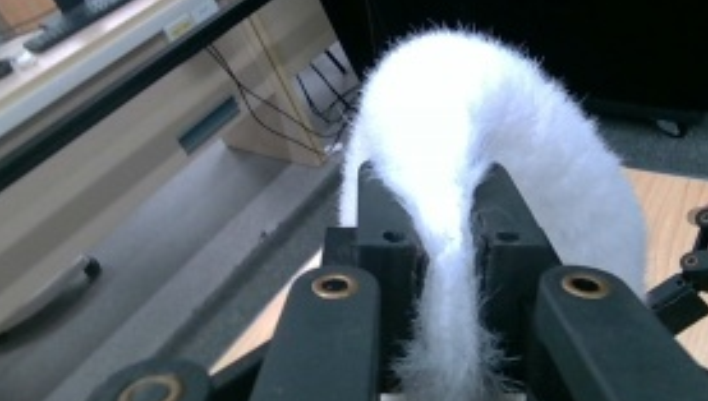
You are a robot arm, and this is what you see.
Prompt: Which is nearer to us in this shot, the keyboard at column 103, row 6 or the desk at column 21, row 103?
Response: The desk

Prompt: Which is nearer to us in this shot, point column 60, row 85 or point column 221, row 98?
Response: Point column 60, row 85

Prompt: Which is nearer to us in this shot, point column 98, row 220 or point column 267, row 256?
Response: Point column 98, row 220

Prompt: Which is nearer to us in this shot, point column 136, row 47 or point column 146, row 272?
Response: Point column 136, row 47

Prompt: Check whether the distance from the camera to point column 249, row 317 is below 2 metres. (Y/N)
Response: Y

